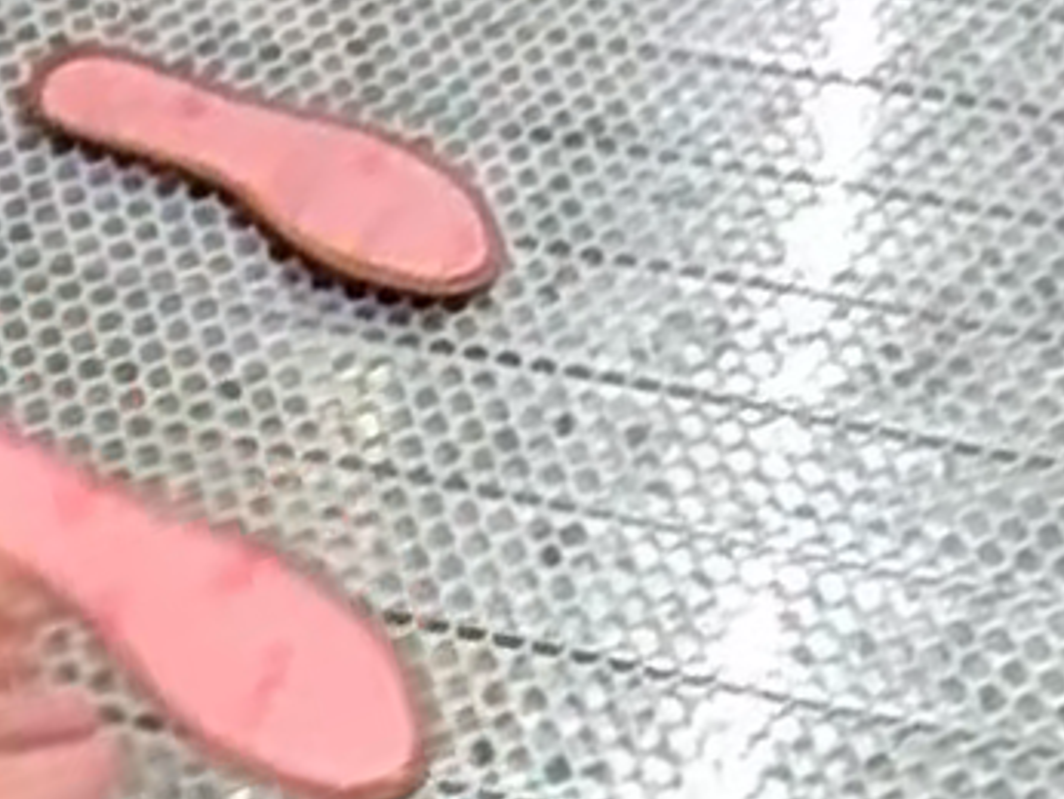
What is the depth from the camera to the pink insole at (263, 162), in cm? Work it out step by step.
Edge pixels: (25, 90), (503, 261)
Physical span parallel to the image plane ≈ 21.7 cm
Span in the image = sqrt((503 - 25)^2 + (261 - 90)^2) = 508 px
Focal length ≈ 2330 px
Distance from the camera = focal length * physical span / span in the image = 2330 * 21.7 / 508 = 99.5 cm
